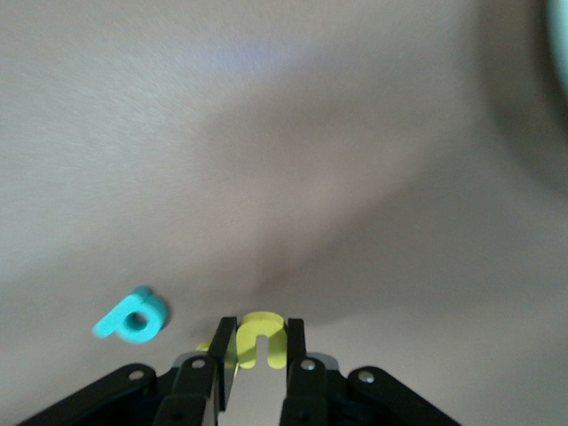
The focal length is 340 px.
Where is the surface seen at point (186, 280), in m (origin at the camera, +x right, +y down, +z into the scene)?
(-0.050, 0.033, 0.174)

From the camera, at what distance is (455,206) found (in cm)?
16.6

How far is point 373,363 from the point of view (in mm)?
192

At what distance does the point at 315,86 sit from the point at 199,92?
1.99 inches

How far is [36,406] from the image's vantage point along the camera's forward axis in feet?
0.64

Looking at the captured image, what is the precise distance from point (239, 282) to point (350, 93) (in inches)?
4.14

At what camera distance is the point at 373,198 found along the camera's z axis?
0.16 m

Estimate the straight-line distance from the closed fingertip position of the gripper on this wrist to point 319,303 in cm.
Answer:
3.5

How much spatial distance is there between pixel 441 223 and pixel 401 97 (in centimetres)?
6.4

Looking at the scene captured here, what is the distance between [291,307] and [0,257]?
5.79 inches

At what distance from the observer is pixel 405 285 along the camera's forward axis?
0.586 ft

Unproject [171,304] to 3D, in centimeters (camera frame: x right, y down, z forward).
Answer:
(-5.9, 4.7, 17.8)

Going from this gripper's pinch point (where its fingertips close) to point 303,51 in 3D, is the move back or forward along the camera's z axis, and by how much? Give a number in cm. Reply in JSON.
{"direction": "back", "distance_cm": 1.9}

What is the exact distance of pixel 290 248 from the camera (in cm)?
17.1

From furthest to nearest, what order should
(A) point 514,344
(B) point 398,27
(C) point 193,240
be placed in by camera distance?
(A) point 514,344, (C) point 193,240, (B) point 398,27

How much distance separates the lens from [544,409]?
205 mm

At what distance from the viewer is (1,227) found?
6.45 inches

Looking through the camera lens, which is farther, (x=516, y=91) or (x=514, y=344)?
(x=514, y=344)

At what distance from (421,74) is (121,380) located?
0.536 feet

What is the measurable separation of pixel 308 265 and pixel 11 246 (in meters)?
0.15

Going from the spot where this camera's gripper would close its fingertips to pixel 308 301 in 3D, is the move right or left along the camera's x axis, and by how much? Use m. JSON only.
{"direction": "right", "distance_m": 0.022}

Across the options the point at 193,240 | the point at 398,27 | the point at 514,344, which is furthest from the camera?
the point at 514,344

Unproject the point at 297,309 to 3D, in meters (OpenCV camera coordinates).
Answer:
(0.006, 0.050, 0.181)

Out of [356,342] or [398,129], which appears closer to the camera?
[398,129]

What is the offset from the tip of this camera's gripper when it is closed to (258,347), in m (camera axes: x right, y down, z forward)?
(-0.004, 0.013, 0.024)

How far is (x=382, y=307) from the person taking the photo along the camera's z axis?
0.18 metres

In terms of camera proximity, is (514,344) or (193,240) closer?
(193,240)
